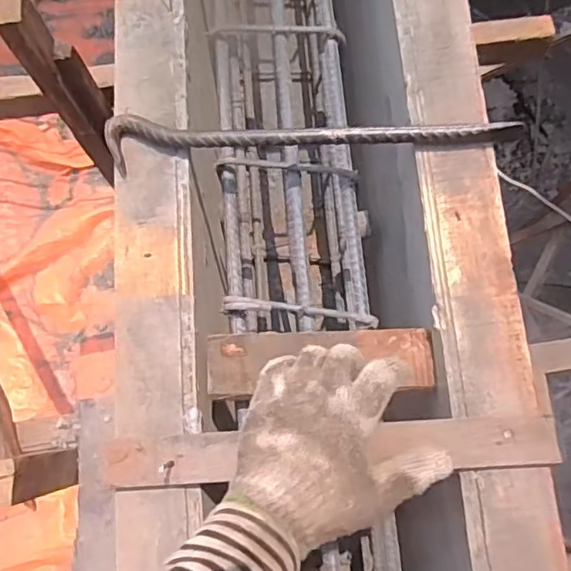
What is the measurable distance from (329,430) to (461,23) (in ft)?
1.365

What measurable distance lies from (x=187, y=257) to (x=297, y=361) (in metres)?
0.160

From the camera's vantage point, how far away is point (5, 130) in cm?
210.5

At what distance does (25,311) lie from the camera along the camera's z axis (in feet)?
6.528

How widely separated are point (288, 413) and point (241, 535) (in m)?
0.083

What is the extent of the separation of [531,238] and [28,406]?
2147mm

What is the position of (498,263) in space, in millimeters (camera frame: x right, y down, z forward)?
(186, -19, 509)

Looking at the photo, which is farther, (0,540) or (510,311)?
(0,540)

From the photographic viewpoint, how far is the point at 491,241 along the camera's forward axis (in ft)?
1.689

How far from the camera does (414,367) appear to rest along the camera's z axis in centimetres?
52.2

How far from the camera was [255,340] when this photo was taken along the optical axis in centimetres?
52.3

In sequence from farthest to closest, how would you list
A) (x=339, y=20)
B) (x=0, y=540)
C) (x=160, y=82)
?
(x=0, y=540) > (x=339, y=20) > (x=160, y=82)

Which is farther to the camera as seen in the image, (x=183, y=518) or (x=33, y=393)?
(x=33, y=393)

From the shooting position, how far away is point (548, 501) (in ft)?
1.505

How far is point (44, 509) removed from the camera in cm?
190.8

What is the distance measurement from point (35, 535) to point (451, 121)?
76.19 inches

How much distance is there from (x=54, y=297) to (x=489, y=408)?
71.27 inches

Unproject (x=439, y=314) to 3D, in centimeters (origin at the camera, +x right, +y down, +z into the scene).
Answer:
(13.3, 2.5, 50.4)

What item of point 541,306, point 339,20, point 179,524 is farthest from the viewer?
point 541,306

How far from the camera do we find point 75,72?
0.901 metres

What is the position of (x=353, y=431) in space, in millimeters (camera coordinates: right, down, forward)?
(45, 97, 388)

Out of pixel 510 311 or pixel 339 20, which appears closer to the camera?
pixel 510 311

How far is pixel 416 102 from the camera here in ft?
1.802
